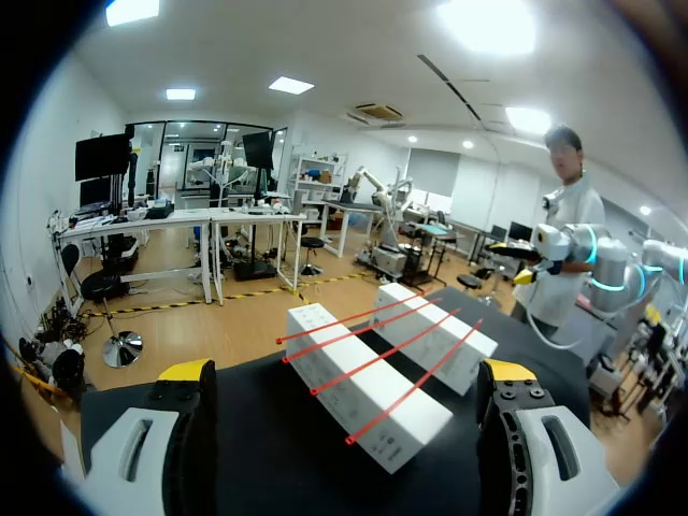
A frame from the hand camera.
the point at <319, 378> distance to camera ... 30 cm
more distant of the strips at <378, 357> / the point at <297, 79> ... the point at <297, 79>
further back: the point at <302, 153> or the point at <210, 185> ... the point at <302, 153>
